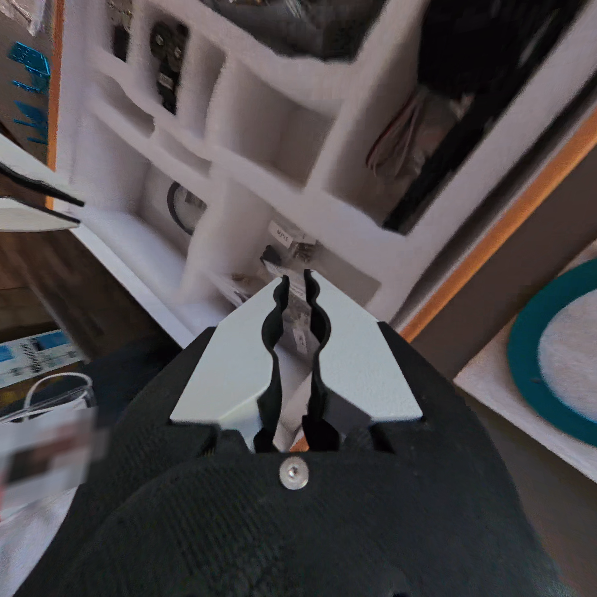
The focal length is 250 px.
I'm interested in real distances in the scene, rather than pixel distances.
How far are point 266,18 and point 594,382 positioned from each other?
0.890 feet

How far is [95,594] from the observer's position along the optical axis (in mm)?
37

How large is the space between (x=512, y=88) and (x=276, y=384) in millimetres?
145

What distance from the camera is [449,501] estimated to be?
0.152ft

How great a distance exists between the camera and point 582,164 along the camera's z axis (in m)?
0.13

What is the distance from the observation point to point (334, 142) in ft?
0.42

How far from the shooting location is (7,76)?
409 mm

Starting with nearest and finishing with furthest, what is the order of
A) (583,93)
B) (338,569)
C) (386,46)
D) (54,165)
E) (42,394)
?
(338,569) → (583,93) → (386,46) → (54,165) → (42,394)

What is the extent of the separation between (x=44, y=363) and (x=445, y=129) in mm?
2903

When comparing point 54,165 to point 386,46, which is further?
point 54,165

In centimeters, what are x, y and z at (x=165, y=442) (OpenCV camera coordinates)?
(-3.1, 3.4, 5.9)

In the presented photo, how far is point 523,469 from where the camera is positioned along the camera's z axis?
174mm

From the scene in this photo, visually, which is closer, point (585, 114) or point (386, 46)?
point (585, 114)

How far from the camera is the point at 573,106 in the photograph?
8.7 centimetres

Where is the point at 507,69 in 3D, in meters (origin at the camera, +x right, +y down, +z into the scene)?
(0.083, -0.091, 0.099)

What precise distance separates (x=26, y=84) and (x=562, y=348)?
0.72 meters

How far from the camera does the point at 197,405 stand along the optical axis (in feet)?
0.22

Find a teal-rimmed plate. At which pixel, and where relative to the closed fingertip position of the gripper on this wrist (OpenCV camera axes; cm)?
(523,355), offset (14.5, 5.0, 0.7)
